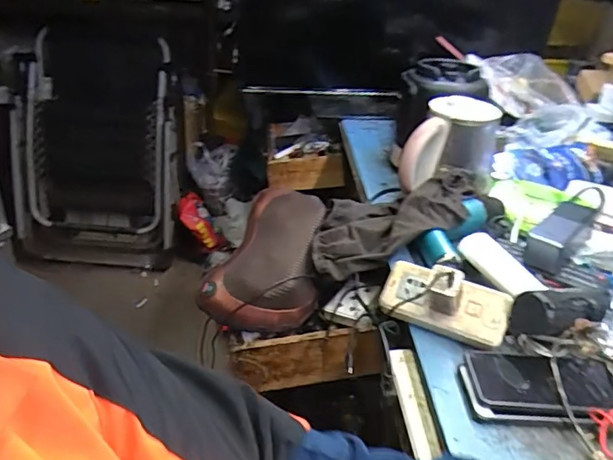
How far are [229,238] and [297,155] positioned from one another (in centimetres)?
76.3

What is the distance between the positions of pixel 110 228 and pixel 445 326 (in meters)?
1.955

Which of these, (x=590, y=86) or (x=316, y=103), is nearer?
(x=590, y=86)

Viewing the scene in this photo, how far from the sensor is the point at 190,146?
227.2 cm

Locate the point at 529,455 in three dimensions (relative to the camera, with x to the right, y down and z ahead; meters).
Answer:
(0.219, 0.222, 0.490)

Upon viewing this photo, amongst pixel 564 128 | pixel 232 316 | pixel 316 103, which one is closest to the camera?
pixel 232 316

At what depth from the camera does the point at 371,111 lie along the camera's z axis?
1.596m

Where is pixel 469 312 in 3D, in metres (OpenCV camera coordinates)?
(0.202, 0.102, 0.618)

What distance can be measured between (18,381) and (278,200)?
0.784 metres

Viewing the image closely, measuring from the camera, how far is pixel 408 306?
62.7 centimetres

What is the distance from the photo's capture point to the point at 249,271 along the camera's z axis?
811mm

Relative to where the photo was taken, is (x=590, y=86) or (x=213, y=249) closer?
(x=590, y=86)

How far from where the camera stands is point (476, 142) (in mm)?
1051

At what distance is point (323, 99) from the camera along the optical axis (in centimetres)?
168.8

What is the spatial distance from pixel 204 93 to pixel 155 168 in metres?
0.403

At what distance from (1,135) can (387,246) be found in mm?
1834

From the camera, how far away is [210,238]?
88.09 inches

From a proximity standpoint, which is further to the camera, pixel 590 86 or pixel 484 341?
pixel 590 86

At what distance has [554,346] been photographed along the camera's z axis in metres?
0.593

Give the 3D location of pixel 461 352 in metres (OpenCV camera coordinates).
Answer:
(0.187, 0.147, 0.600)

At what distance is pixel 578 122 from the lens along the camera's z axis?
124.8 centimetres

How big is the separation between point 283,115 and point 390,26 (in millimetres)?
740

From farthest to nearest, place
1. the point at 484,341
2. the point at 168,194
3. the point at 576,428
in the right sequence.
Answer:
the point at 168,194
the point at 484,341
the point at 576,428
